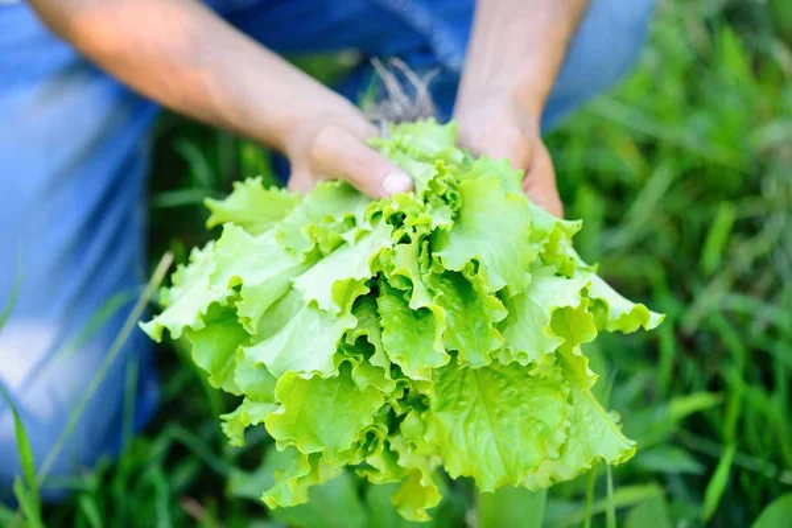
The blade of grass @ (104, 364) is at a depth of 83 cm.
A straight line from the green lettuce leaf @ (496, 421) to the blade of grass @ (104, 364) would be 26 cm long.
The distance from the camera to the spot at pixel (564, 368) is 73 cm.
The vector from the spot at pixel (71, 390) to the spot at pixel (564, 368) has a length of 42 cm.
